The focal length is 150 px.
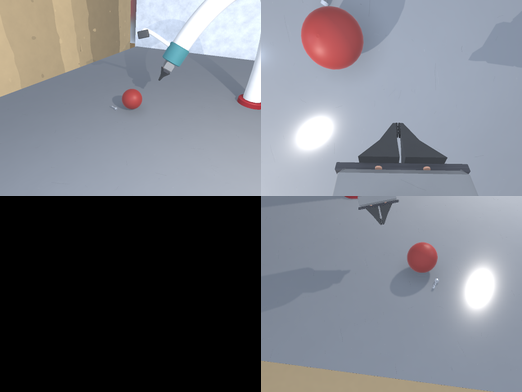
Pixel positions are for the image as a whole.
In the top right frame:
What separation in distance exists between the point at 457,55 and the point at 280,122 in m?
0.31

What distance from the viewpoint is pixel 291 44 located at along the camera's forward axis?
226 millimetres

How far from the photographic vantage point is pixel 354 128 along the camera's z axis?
25.2cm

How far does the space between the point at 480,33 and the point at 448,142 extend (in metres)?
0.16

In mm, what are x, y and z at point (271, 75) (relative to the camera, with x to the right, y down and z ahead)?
(-200, -37, 243)

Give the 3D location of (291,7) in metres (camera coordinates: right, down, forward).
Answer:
(-0.145, -0.131, 0.213)

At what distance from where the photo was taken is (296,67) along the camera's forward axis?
235 millimetres

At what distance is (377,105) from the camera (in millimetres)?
237

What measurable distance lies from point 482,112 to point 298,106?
288 mm

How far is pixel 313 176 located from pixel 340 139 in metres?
0.10

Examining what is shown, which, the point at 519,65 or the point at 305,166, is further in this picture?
the point at 305,166

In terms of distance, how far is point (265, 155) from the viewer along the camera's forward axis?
0.29 metres

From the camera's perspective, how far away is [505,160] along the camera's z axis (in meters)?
0.24

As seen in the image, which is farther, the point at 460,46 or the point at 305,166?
the point at 305,166

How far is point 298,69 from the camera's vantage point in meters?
0.23

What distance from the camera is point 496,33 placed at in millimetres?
198

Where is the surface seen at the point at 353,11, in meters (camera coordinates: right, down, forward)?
(-0.052, -0.120, 0.206)

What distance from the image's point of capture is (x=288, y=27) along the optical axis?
0.22 metres

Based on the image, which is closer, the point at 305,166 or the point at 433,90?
the point at 433,90

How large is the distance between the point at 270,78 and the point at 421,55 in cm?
24.6

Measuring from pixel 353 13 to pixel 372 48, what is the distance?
0.05 meters
